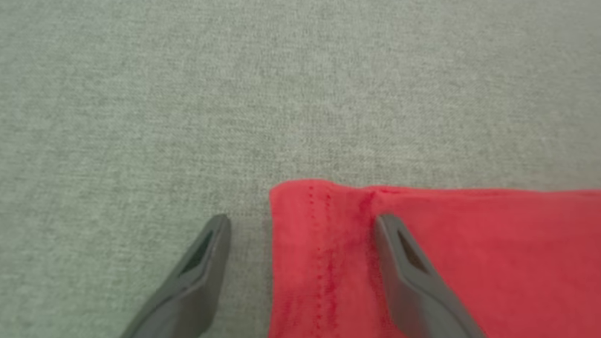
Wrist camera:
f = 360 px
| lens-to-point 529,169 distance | 13 cm. |
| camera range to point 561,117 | 15 cm. |
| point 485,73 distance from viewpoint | 16 cm. |
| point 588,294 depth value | 10 cm. |
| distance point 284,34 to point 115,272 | 11 cm. |
